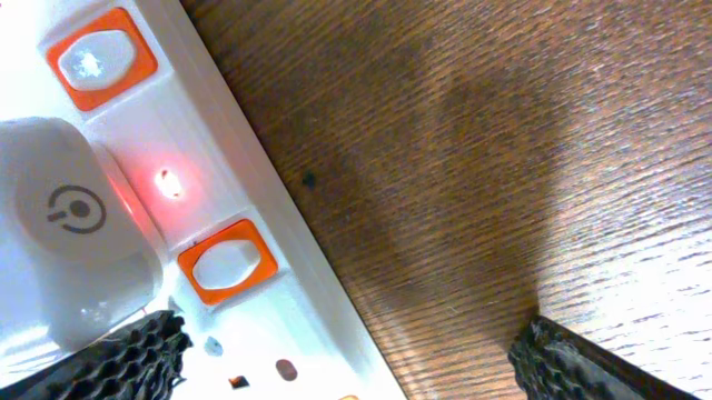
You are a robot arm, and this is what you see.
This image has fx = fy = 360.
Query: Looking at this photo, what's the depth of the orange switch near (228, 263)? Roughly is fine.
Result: roughly 85 millimetres
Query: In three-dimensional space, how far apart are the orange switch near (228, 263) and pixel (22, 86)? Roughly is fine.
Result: roughly 63 millimetres
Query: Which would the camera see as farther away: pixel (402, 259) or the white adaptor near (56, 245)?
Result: pixel (402, 259)
